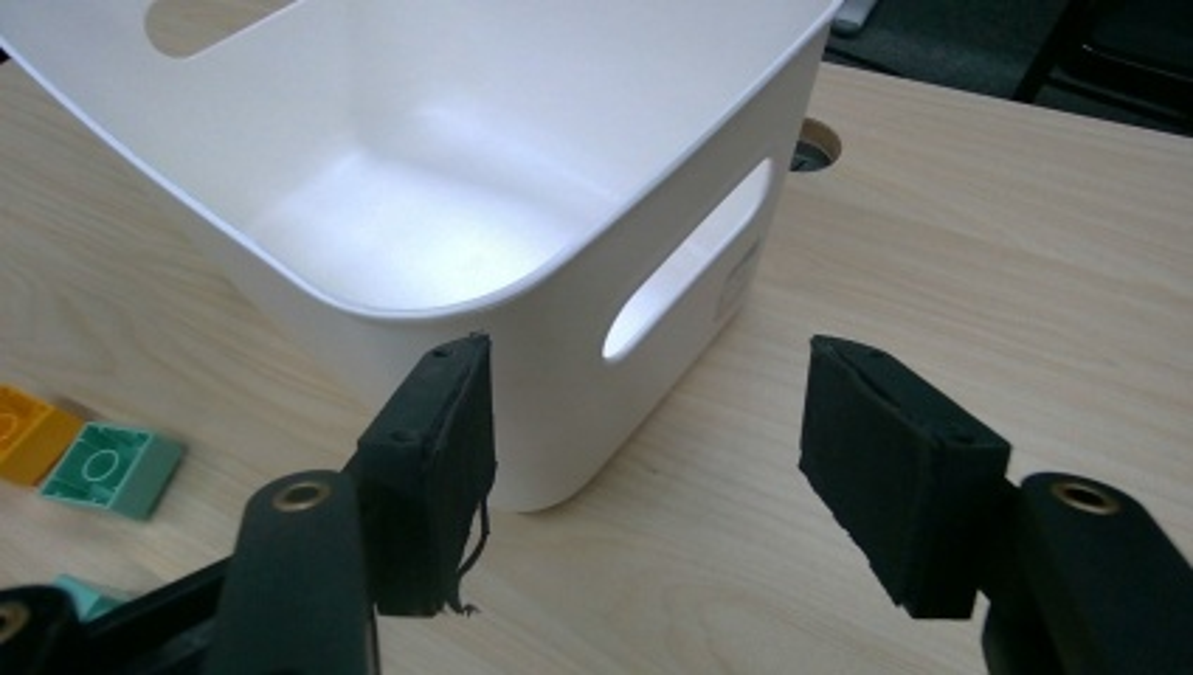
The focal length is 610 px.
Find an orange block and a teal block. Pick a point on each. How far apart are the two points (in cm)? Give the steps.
Orange block: pixel (29, 428), depth ≈ 24.7 cm
Teal block: pixel (111, 468), depth ≈ 24.7 cm
Offset in the image plane ≈ 3.7 cm
Depth offset = 24.7 − 24.7 = 0.0 cm
Total distance = √(offset in the image plane² + depth offset²) = √(3.7² + 0.0²) = 3.7 cm
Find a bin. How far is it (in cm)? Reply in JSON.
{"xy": [564, 409], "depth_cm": 17.6}
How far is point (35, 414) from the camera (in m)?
0.259
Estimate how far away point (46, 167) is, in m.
0.376
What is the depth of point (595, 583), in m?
0.224
